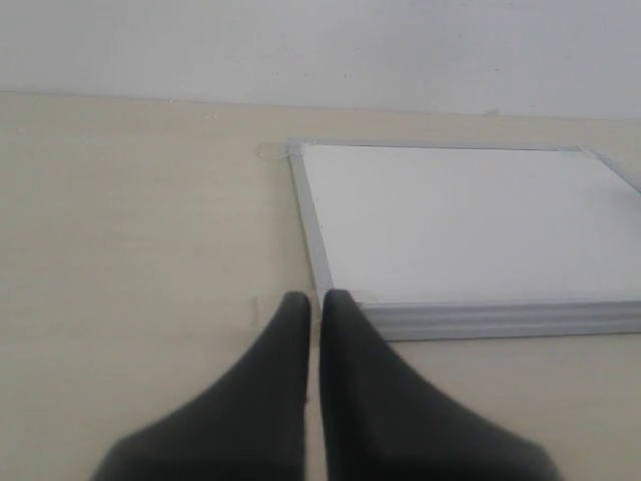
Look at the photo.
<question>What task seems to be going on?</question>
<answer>Unclear; perhaps approaching the framed white board</answer>
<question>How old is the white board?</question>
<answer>Can't tell from the photo</answer>
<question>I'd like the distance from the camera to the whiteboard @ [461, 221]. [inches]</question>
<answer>That's 18.8 inches.</answer>
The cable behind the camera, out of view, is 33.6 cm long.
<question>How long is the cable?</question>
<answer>The cable is 33.6 cm long.</answer>
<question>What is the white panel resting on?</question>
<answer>A light wood-look surface</answer>
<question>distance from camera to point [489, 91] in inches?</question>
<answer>It's roughly 27.2 inches from the lens.</answer>
